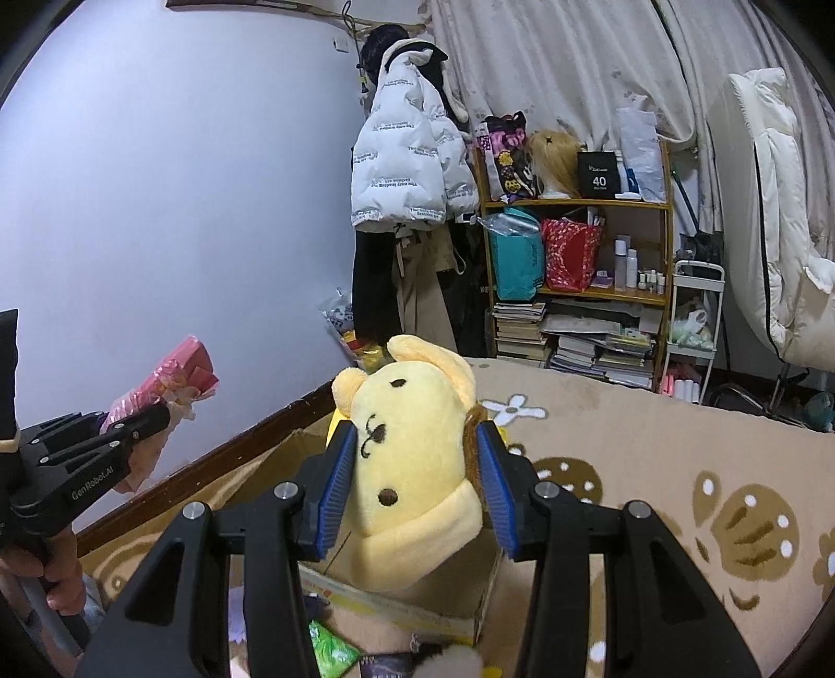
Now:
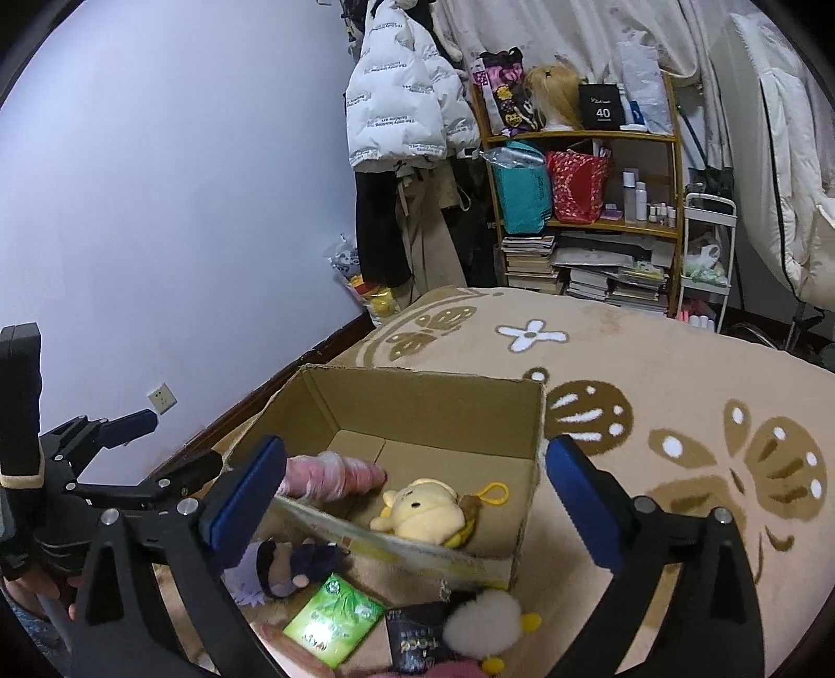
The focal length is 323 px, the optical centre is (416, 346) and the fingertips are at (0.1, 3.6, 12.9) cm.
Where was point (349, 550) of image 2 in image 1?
[329, 601]
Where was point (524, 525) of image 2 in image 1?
[486, 591]
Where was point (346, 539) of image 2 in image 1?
[327, 591]
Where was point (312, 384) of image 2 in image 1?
[304, 449]
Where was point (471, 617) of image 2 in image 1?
[437, 667]
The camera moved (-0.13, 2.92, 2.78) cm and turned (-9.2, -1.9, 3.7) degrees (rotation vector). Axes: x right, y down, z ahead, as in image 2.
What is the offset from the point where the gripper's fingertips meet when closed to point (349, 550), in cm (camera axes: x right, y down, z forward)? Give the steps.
In image 1: (329, 601)
Lens distortion: too large to triangulate
Depth ≈ 25.4 cm
Right of the camera ≈ -6.2 cm
Down from the camera ≈ 19.2 cm
From the fingertips = (right, down, depth) - fingertips = (-6.2, 19.2, 25.4) - (0.1, 3.6, 12.9) = (-6.3, 15.6, 12.5) cm
Between the fingers? no
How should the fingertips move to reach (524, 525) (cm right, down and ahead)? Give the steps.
In image 1: (486, 591)
Lens distortion: too large to triangulate
Depth ≈ 15.2 cm
Right of the camera ≈ 6.0 cm
Down from the camera ≈ 10.0 cm
From the fingertips = (right, down, depth) - fingertips = (6.0, 10.0, 15.2) - (0.1, 3.6, 12.9) = (5.9, 6.4, 2.3) cm
Between the fingers? no
